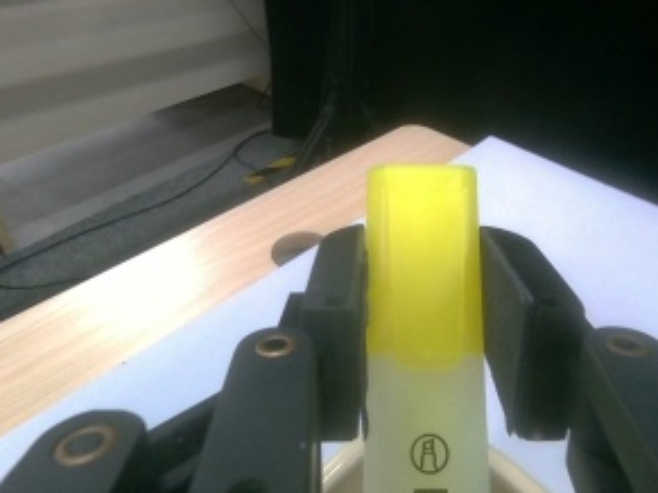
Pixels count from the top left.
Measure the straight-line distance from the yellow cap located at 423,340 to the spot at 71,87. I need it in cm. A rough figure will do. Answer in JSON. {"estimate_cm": 146}
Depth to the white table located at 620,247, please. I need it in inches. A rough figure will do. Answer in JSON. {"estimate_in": 14}
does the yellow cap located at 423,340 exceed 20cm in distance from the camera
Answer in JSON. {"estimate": false}
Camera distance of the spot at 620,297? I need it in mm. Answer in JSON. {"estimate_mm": 327}
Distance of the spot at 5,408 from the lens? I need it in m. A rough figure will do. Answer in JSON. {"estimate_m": 0.30}
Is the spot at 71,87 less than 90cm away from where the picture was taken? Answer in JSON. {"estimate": false}
